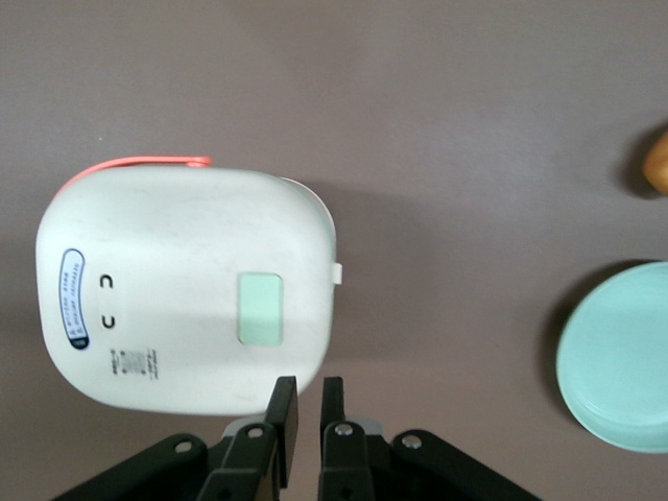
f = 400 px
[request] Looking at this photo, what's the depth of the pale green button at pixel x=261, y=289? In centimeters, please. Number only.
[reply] 23.5
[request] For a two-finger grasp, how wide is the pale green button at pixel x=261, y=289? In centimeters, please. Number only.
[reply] 2.6
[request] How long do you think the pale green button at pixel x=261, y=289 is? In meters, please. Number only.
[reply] 0.044
